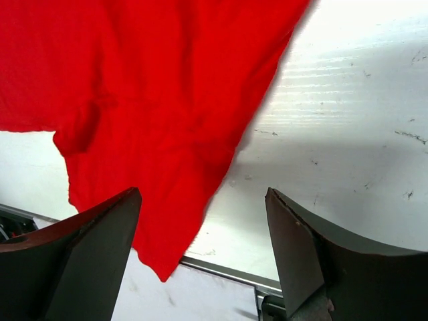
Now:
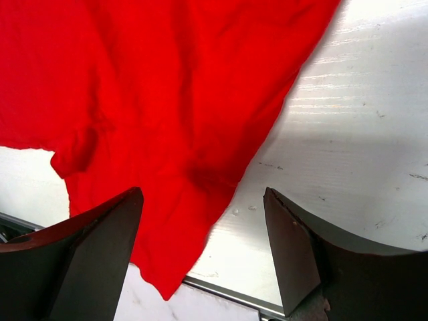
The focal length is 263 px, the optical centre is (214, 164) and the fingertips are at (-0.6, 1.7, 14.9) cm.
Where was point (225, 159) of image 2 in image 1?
[223, 127]
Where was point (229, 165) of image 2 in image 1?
[227, 132]
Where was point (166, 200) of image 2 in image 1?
[165, 175]
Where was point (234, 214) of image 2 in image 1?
[231, 185]
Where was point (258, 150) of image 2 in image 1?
[254, 114]
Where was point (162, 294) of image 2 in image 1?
[159, 276]
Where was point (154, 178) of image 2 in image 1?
[154, 153]
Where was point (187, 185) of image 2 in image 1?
[186, 158]
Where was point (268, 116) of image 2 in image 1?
[263, 78]
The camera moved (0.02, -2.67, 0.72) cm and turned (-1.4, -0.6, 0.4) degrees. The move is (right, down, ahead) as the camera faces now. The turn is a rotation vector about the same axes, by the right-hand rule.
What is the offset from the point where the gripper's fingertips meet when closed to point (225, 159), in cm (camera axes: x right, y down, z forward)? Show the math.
Same point in image 1: (223, 127)
Lens distortion: small
Corrected for the turn = (223, 127) rotated by (1.4, 0.6, -0.4) degrees = (226, 120)
Disparity in y = 120 − 159 = -39 px
Pixels from centre = 120 − 164 = -44 px
Depth = (focal length × move down − pixels from centre × move ahead) / disparity = (263 × (-2.67) − (-44) × 0.72) / (-39) = (-702.21 − (-31.68)) / (-39) = -670.53 / (-39) = 17.2 cm
Right of the camera = (x − centre x) × depth / focal length = (225 − 214) × 17.2 / 263 = 0.7 cm
Down from the camera = (y − centre y) × depth / focal length = (159 − 164) × 17.2 / 263 = -0.3 cm
From the fingertips = (right, down, depth) − fingertips = (0.7, -0.3, 17.2) − (-0.6, 1.7, 14.9) = (1.3, -2.0, 2.3) cm
Would closing now pinch that exact spot? no
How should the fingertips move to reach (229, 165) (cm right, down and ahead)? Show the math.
Same point in image 1: (227, 132)
Lens distortion: small
Corrected for the turn = (227, 132) rotated by (1.4, 0.6, -0.4) degrees = (230, 125)
Disparity in y = 125 − 165 = -40 px
Pixels from centre = 125 − 164 = -39 px
Depth = (focal length × move down − pixels from centre × move ahead) / disparity = (263 × (-2.67) − (-39) × 0.72) / (-40) = (-702.21 − (-28.08)) / (-40) = -674.13 / (-40) = 16.9 cm
Right of the camera = (x − centre x) × depth / focal length = (229 − 214) × 16.9 / 263 = 1.0 cm
Down from the camera = (y − centre y) × depth / focal length = (165 − 164) × 16.9 / 263 = 0.1 cm
From the fingertips = (right, down, depth) − fingertips = (1.0, 0.1, 16.9) − (-0.6, 1.7, 14.9) = (1.6, -1.6, 2.0) cm
Would closing now pinch that exact spot? no
